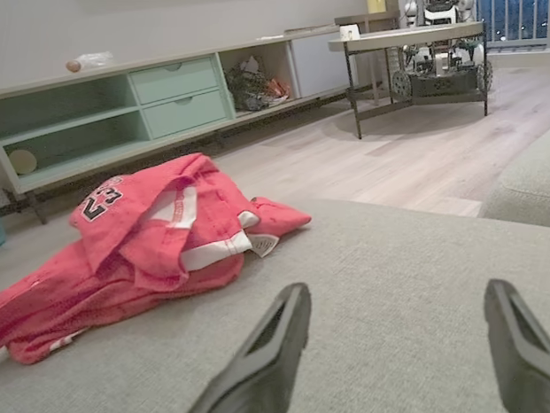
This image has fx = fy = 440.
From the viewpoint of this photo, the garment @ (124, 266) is 1.3ft away.
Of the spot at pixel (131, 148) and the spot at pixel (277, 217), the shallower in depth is the spot at pixel (277, 217).
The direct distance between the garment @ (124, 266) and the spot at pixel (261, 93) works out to 8.0ft.
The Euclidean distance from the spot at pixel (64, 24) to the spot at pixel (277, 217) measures 7.1ft.
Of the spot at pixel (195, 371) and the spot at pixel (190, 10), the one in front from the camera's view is the spot at pixel (195, 371).
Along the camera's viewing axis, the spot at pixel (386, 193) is 4.9ft out.
